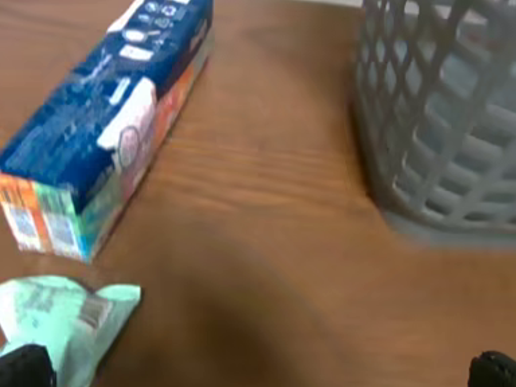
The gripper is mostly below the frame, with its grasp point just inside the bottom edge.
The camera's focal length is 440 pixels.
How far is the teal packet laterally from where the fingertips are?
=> 103 millimeters to the left
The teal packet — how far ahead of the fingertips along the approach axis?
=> 102 millimeters
